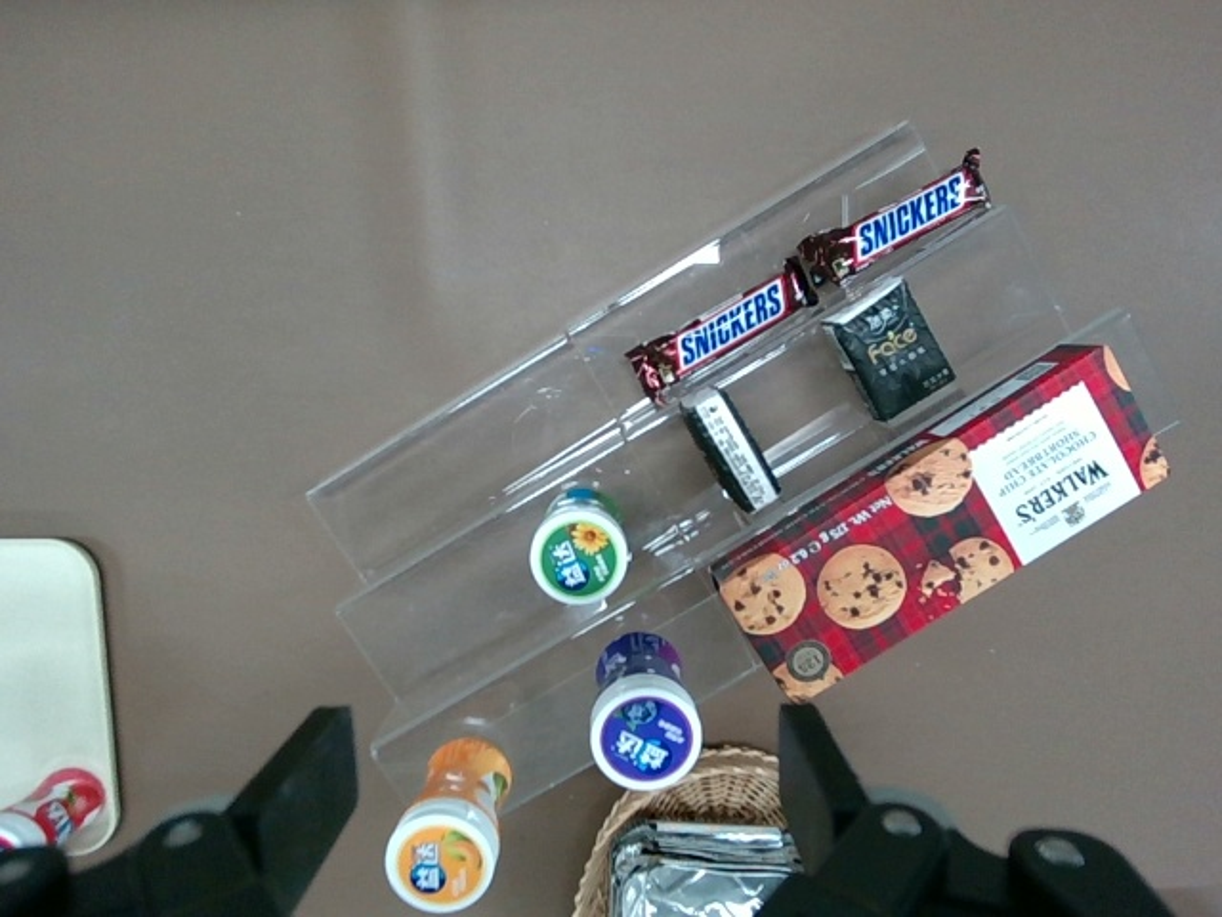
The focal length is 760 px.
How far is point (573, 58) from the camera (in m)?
0.540
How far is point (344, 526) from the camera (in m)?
0.577
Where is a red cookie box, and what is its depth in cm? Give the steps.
Pixel: (946, 518)
Edges: (899, 448), (987, 589)
Span in the image = √((987 - 899)² + (589 - 448)²) = 166 px
Real span ≈ 8.8 cm
Depth = focal length × real span / span in the image = 760 × 8.8 / 166 = 40.3 cm
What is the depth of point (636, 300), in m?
0.560
